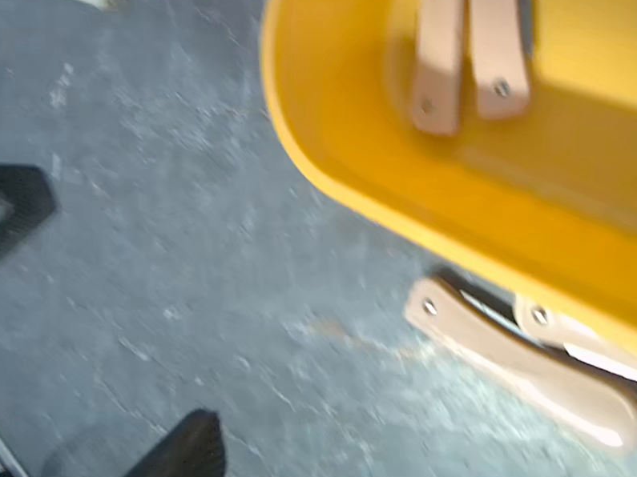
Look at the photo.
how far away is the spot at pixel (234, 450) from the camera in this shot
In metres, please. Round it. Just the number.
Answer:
0.34
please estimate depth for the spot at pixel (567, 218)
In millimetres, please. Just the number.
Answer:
178
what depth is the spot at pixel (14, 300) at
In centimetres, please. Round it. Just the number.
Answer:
51
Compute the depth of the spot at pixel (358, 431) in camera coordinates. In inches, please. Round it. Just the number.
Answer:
11
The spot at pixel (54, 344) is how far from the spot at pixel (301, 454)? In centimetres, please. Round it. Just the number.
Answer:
25
